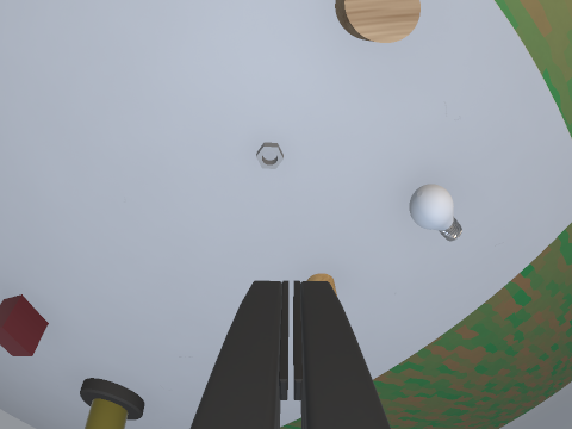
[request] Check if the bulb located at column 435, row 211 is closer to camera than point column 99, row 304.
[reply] Yes
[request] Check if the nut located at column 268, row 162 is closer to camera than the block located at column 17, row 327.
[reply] Yes
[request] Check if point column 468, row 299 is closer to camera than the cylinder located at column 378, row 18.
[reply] No
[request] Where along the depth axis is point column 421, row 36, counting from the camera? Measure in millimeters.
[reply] Measured from the camera, point column 421, row 36 is 141 mm away.
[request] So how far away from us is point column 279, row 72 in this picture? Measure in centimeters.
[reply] Point column 279, row 72 has a depth from the camera of 15.2 cm.
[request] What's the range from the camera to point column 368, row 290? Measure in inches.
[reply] Looking through the camera, point column 368, row 290 is about 9.4 in away.
